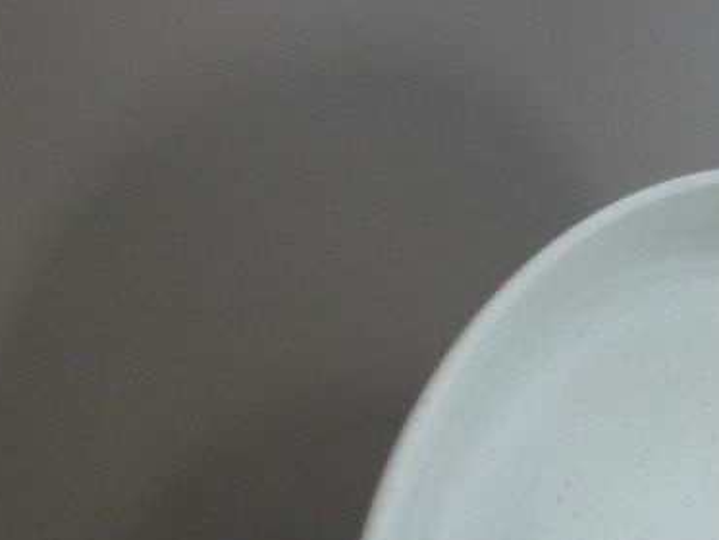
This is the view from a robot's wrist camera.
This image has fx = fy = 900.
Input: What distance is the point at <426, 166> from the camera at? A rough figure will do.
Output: 0.24 metres
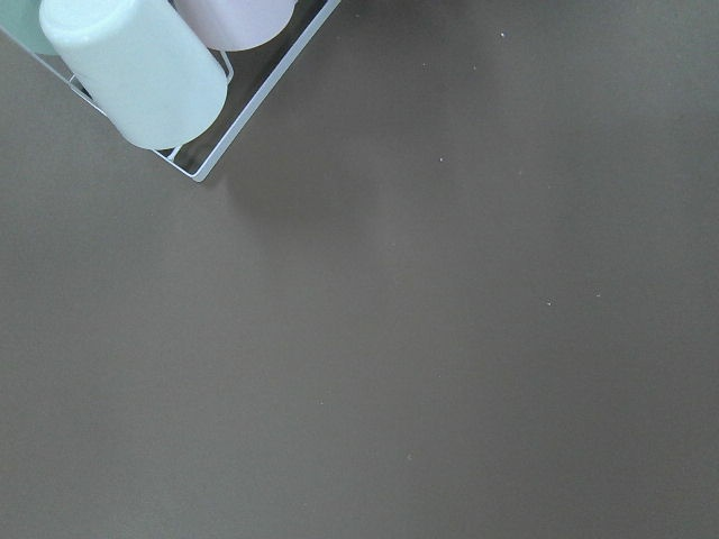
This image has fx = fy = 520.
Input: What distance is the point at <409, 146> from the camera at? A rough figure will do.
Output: 0.40 metres
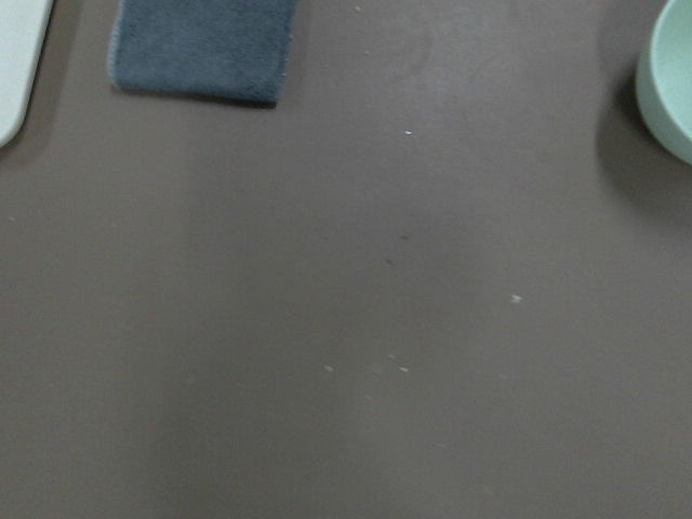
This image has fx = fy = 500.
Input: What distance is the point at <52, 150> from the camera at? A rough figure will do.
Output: 0.36 metres
